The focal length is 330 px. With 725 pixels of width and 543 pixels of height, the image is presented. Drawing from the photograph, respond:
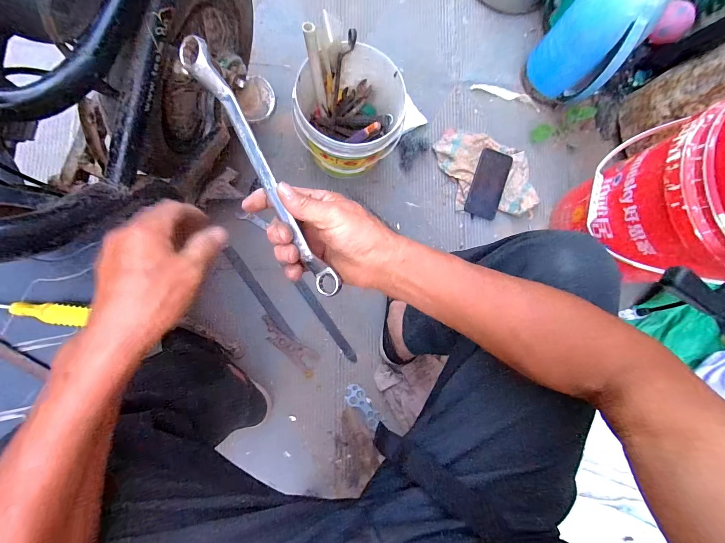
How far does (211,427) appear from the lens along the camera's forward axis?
1.914 ft

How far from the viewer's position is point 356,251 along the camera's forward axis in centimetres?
28.9

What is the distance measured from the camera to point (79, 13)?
27.9 centimetres

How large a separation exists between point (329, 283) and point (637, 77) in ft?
3.736

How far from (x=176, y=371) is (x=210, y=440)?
13.4 cm

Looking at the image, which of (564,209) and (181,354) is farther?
(564,209)

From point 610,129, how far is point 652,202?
20.06 inches

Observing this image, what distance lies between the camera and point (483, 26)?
88.6 centimetres

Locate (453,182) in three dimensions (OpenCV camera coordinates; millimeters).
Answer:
(221, -217, 809)

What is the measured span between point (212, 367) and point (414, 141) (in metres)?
0.649

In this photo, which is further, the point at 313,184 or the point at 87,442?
the point at 313,184

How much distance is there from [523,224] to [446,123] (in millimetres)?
317

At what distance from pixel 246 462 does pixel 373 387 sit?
0.304m

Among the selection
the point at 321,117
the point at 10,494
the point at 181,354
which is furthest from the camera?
the point at 321,117

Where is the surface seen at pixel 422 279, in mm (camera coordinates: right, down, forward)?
(52, 8, 290)

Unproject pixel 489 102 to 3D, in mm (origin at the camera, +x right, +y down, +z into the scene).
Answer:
(326, -435, 858)

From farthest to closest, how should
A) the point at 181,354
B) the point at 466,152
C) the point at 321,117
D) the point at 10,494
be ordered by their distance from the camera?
1. the point at 466,152
2. the point at 321,117
3. the point at 181,354
4. the point at 10,494

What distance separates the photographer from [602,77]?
28.32 inches

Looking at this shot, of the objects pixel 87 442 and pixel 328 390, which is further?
pixel 328 390

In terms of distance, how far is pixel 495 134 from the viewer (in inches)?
33.39

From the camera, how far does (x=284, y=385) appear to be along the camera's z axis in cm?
71.9

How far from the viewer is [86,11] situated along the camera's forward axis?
0.282m

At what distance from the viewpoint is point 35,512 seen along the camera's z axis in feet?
0.638
